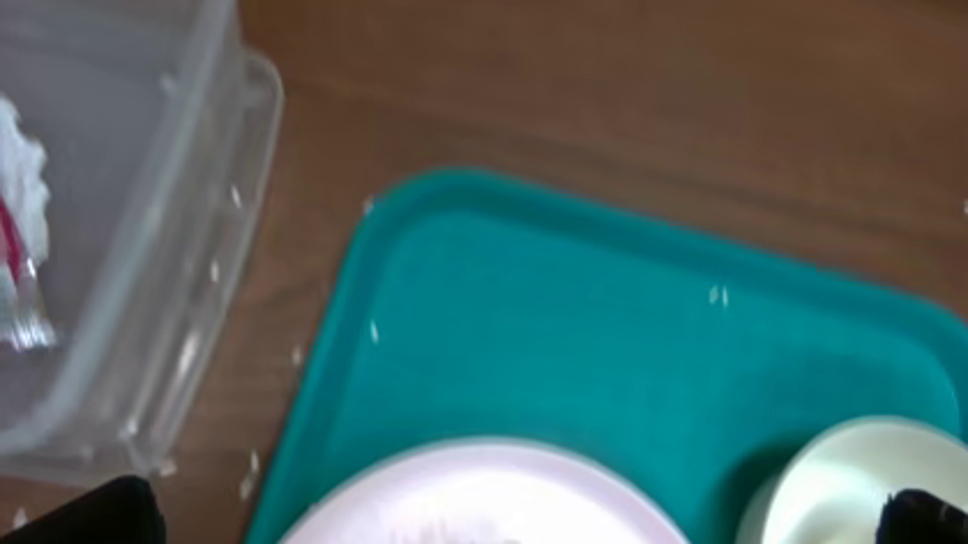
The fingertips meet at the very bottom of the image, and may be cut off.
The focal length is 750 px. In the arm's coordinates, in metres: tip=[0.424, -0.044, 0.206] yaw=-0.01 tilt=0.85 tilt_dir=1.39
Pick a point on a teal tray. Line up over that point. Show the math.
Teal tray: pixel (545, 319)
Going straight down, the gripper lands at: (414, 540)
Offset right in the image ≈ 0.051 m
Offset up in the image ≈ 0.092 m
Image right, in the arm's axes = (cos(yaw), sin(yaw)) = (cos(-0.01), sin(-0.01)) = (1.000, -0.010)
Image up, in the arm's axes = (-sin(yaw), cos(yaw)) = (0.010, 1.000)
Move = offset right × image right + offset up × image up = 0.051 × (1.000, -0.010) + 0.092 × (0.010, 1.000) = (0.052, 0.091) m
Goal = tip + move = (0.424, -0.044) + (0.052, 0.091) = (0.476, 0.047) m
Length of the move = √(0.052² + 0.091²) = 0.105 m
Lined up before the move (within 0.02 m)? 0.105 ≥ 0.02, so no
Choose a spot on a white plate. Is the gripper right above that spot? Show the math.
White plate: pixel (471, 492)
Going straight down, the gripper lands at: (414, 540)
Offset right in the image ≈ 0.020 m
Offset up in the image ≈ 0.017 m
Image right, in the arm's axes = (cos(yaw), sin(yaw)) = (cos(-0.01), sin(-0.01)) = (1.000, -0.010)
Image up, in the arm's axes = (-sin(yaw), cos(yaw)) = (0.010, 1.000)
Move = offset right × image right + offset up × image up = 0.020 × (1.000, -0.010) + 0.017 × (0.010, 1.000) = (0.020, 0.017) m
Goal = tip + move = (0.424, -0.044) + (0.020, 0.017) = (0.444, -0.027) m
Length of the move = √(0.020² + 0.017²) = 0.026 m
Lined up (within 0.02 m)? 0.026 ≥ 0.02, so no
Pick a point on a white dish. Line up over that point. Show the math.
White dish: pixel (805, 540)
Going straight down, the gripper lands at: (414, 540)
Offset right in the image ≈ 0.156 m
Offset up in the image ≈ 0.002 m
Image right, in the arm's axes = (cos(yaw), sin(yaw)) = (cos(-0.01), sin(-0.01)) = (1.000, -0.010)
Image up, in the arm's axes = (-sin(yaw), cos(yaw)) = (0.010, 1.000)
Move = offset right × image right + offset up × image up = 0.156 × (1.000, -0.010) + 0.002 × (0.010, 1.000) = (0.156, 0.000) m
Goal = tip + move = (0.424, -0.044) + (0.156, 0.000) = (0.580, -0.044) m
Length of the move = √(0.156² + 0.000²) = 0.156 m
Lined up before the move (within 0.02 m)? 0.156 ≥ 0.02, so no
